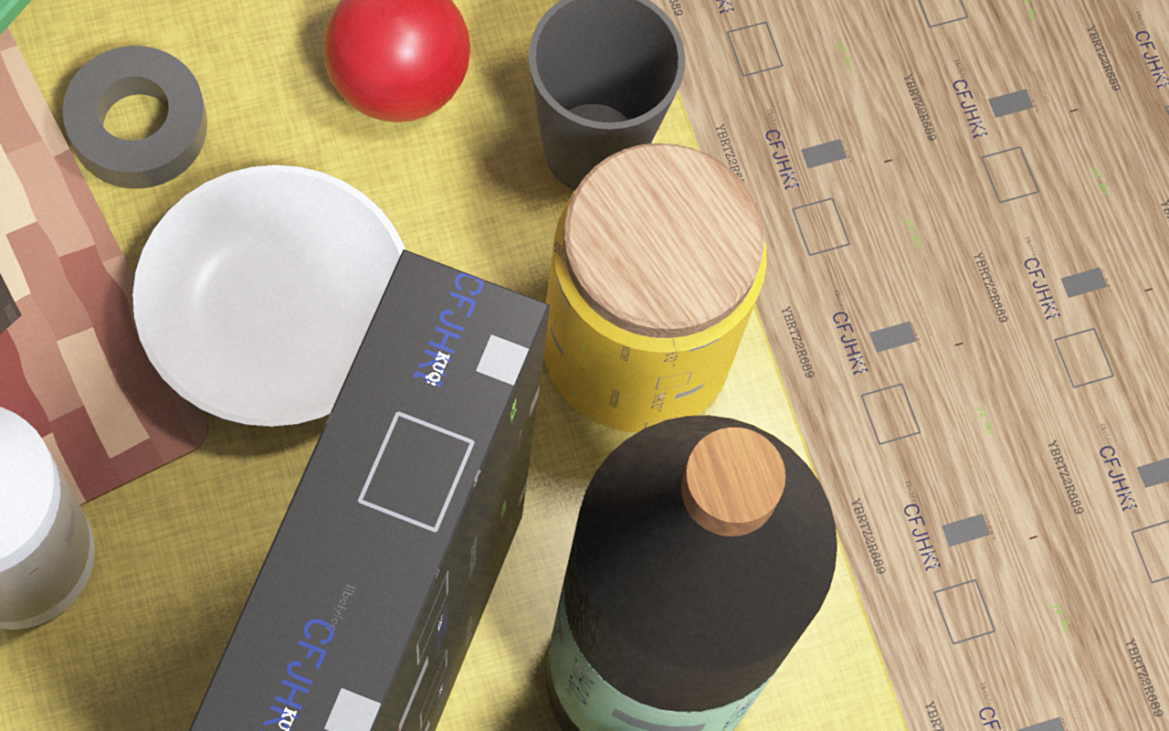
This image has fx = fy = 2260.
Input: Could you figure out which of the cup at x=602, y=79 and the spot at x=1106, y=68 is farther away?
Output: the spot at x=1106, y=68
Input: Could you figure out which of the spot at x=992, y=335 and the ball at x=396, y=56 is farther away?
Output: the spot at x=992, y=335
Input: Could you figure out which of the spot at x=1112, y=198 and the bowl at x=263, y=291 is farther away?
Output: the spot at x=1112, y=198
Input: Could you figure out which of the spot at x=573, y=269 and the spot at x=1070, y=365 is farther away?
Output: the spot at x=1070, y=365
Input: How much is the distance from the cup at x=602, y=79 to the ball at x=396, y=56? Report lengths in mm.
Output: 101 mm
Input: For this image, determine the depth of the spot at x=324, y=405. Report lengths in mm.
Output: 983 mm
